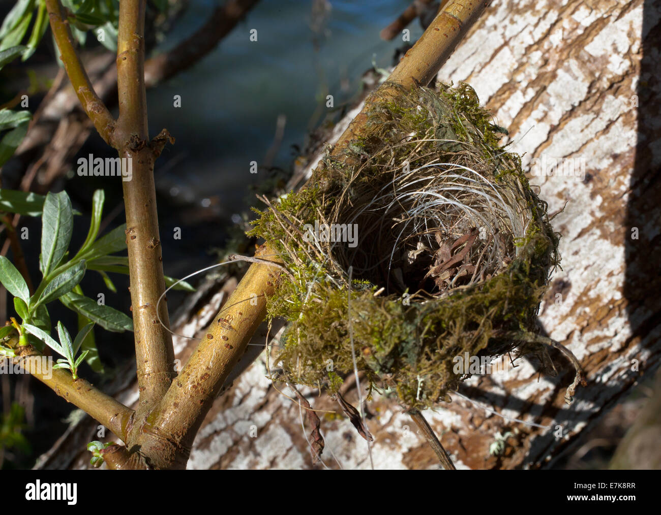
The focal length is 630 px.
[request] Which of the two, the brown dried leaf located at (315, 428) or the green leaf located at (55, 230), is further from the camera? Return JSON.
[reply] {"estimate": "green leaf"}
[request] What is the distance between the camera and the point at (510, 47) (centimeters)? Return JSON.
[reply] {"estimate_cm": 26.7}
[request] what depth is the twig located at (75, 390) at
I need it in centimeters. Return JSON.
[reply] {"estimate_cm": 20.5}
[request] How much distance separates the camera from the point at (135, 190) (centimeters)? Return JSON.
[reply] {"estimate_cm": 21.0}
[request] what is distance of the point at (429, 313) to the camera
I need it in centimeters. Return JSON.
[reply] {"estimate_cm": 17.9}
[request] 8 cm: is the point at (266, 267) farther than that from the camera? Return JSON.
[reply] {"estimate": true}
